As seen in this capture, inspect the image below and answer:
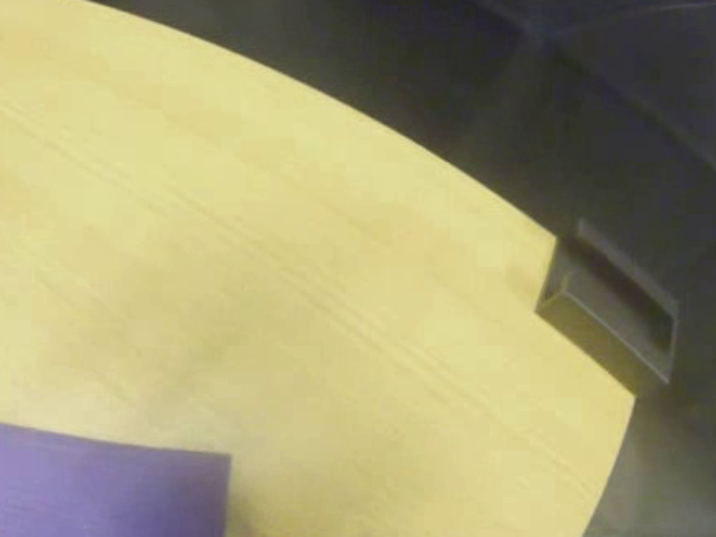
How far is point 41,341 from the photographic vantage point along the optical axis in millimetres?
154

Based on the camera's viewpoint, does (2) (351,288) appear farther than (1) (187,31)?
No

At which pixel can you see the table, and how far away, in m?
(104, 208), 0.189 m

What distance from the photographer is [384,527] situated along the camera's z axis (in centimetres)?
16.1

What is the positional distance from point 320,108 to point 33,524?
0.242 m

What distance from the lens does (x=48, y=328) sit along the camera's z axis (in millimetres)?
157

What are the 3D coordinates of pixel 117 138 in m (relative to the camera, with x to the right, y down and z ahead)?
(-0.102, -0.069, 0.210)

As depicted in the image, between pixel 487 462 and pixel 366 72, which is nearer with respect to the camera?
pixel 487 462

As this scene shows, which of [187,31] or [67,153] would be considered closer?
[67,153]

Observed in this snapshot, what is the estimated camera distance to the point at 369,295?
207mm

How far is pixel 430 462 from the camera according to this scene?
179 mm

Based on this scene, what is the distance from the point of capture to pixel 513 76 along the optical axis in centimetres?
45.6

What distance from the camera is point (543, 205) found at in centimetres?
55.1

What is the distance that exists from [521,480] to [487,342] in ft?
0.211

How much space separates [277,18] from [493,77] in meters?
0.226

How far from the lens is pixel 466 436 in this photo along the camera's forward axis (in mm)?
190

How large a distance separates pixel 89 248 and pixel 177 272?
1.42 inches

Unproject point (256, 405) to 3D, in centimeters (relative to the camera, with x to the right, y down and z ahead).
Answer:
(-3.2, 5.2, 16.8)
